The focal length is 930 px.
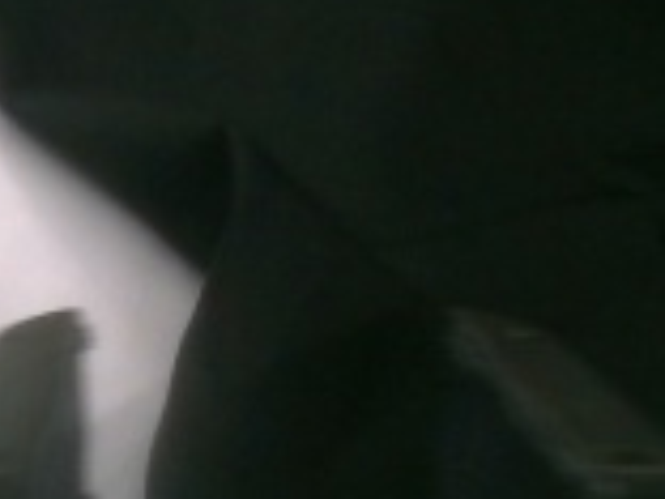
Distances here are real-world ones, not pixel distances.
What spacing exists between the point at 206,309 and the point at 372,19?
0.235 ft

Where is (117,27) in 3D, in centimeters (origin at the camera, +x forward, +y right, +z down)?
(14.1, -3.3, -3.4)

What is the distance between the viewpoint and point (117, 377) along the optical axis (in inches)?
4.46

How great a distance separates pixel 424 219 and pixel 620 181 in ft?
0.14

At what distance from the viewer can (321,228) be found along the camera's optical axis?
0.421 feet

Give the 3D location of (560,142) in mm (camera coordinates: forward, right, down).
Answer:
(167, 37, -18)

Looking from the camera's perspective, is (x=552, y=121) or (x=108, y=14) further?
(x=552, y=121)

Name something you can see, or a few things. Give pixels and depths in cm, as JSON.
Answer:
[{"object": "shorts", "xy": [594, 138], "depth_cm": 17.2}]

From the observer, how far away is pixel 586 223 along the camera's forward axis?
156 mm

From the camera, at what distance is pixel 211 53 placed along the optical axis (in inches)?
5.72

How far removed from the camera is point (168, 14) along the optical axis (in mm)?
147

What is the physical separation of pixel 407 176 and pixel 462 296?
2.1 centimetres

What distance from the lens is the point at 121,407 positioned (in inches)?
4.19

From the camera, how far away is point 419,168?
148 millimetres

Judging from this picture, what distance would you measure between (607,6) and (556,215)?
0.178ft

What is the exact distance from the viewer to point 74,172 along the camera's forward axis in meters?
0.13
